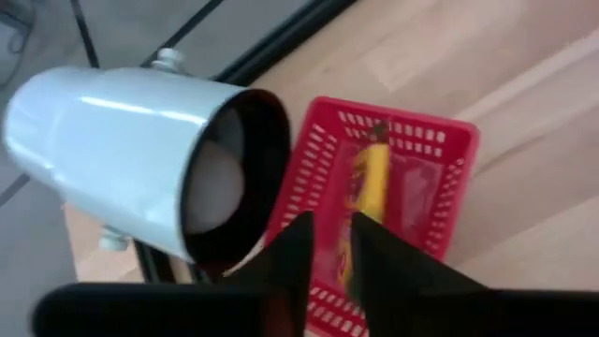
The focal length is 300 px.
finger-to-white roll at x=121, y=160 gap: 0.104 metres
lateral gap from the fingertips to the red basket at x=449, y=187: right by 0.086 metres
jaw tips to the red basket at x=449, y=187 forward along the gripper's pointing direction: 0.086 metres
